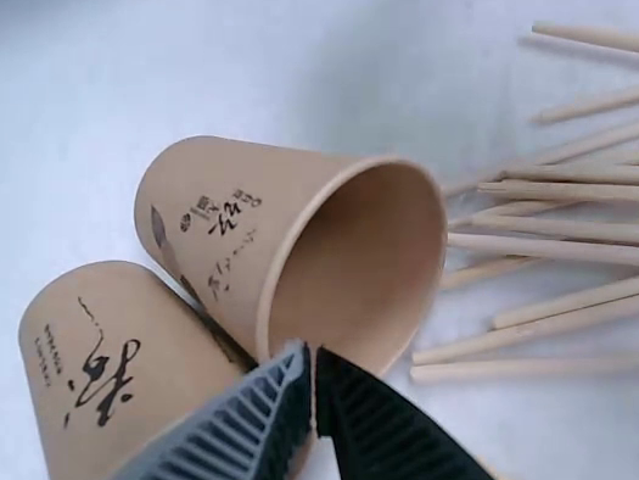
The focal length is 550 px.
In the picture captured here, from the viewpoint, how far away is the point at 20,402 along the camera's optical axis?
0.799ft

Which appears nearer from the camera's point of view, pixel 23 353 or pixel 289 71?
pixel 23 353

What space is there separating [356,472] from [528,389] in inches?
3.92

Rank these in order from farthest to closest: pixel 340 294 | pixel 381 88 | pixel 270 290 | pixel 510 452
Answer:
1. pixel 381 88
2. pixel 340 294
3. pixel 510 452
4. pixel 270 290

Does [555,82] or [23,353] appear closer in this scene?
[23,353]

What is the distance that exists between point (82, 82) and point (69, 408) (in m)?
0.234

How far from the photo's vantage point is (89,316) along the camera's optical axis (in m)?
0.165

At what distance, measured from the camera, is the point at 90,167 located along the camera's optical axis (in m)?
0.290

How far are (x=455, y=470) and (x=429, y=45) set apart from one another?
196mm

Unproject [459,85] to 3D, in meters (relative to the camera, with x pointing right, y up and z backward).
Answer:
(0.057, 0.062, -0.224)

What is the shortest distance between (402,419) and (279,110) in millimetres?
186

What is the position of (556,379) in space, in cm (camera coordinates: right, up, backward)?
(7.3, -4.3, -16.7)

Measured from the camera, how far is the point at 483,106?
216 mm

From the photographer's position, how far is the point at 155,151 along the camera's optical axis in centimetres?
27.6

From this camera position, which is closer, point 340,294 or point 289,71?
point 340,294

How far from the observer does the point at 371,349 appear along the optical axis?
18.1cm

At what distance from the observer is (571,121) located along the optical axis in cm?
20.0

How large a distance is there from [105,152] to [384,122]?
0.150 meters

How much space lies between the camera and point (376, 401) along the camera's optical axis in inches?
4.12

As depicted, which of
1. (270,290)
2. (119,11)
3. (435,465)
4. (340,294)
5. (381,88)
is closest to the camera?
(435,465)

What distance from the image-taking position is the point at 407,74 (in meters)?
0.236

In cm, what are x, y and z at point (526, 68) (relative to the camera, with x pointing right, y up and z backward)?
(8.1, 6.7, -21.5)
